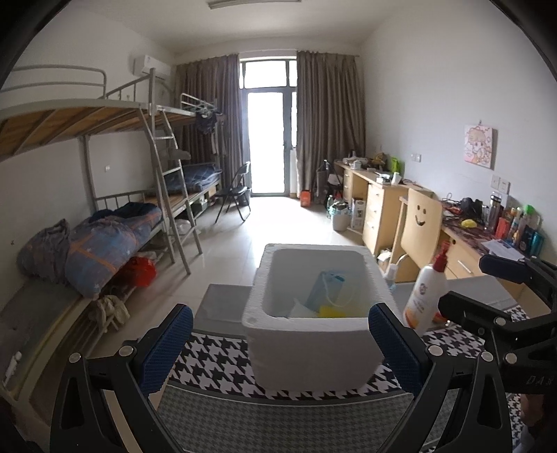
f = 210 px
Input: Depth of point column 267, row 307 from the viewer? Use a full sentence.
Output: Point column 267, row 307 is at a depth of 0.2 meters.
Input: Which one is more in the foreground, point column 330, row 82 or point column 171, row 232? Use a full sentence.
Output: Looking at point column 330, row 82 and point column 171, row 232, what sits nearer the lens is point column 171, row 232.
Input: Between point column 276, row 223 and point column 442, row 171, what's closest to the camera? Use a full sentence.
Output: Of point column 276, row 223 and point column 442, row 171, the one in front from the camera's view is point column 442, row 171.
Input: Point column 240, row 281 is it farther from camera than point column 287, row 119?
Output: no
